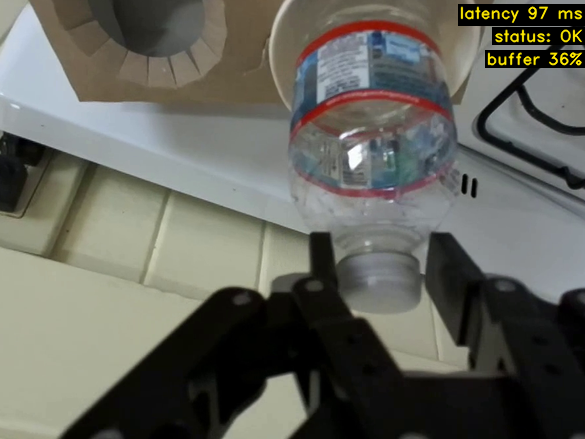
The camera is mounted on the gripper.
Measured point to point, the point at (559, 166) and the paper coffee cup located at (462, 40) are 0.330 m apart.
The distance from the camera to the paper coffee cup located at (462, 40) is 0.191 m.
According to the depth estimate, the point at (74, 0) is 0.226 m from the camera.
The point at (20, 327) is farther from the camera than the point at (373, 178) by 0.121 m.
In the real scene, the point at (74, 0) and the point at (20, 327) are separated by 0.180 m, point to point.
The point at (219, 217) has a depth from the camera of 0.394 m.
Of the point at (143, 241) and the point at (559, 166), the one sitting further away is the point at (559, 166).
